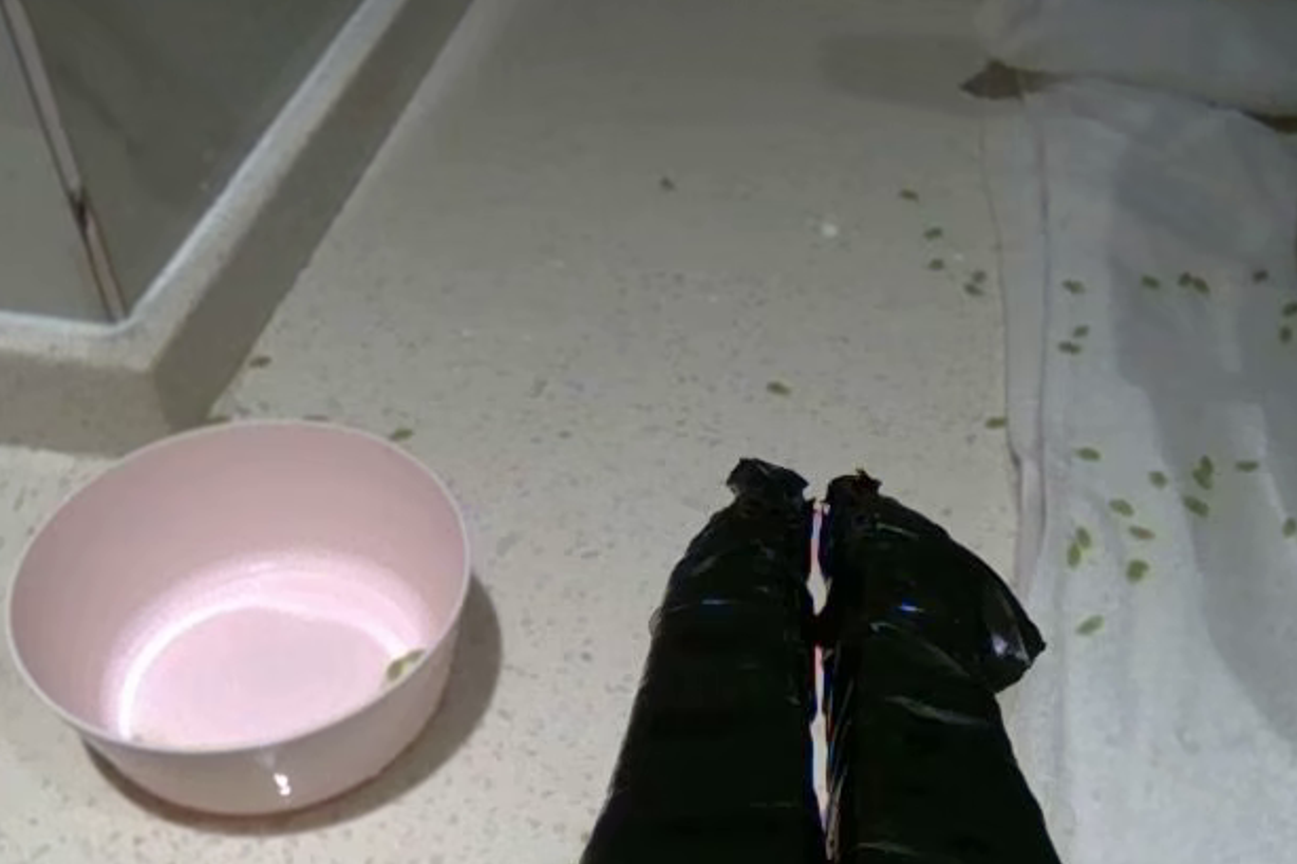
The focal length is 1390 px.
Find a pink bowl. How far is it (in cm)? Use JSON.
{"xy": [237, 588], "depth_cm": 41.7}
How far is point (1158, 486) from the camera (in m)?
0.459
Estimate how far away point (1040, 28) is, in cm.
61.4
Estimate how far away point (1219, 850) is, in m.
0.369
